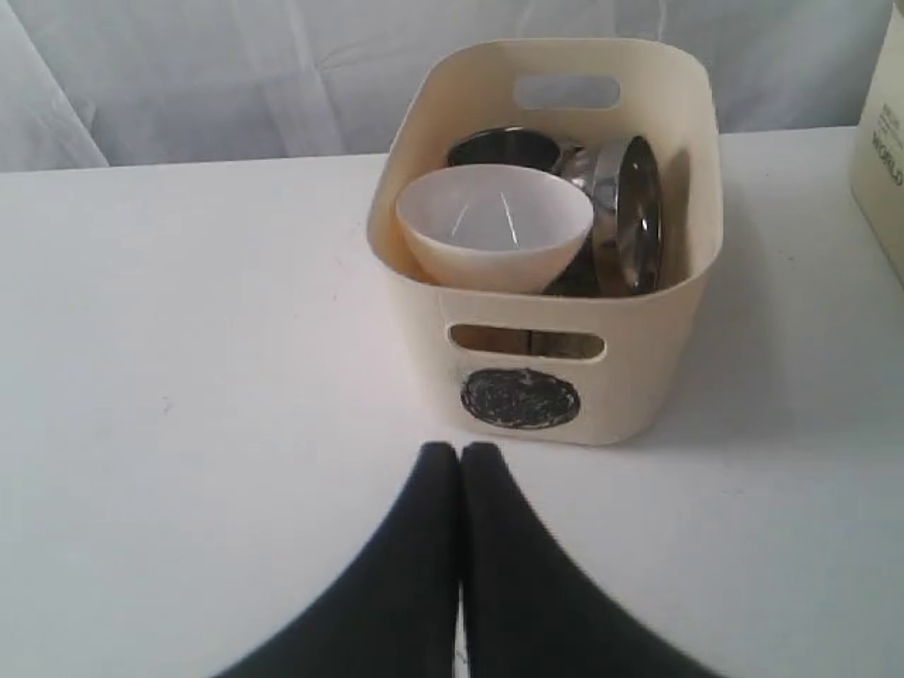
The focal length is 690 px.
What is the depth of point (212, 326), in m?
0.53
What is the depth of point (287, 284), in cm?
55.6
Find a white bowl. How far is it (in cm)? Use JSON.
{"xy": [488, 226], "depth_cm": 40.4}
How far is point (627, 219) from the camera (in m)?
0.42
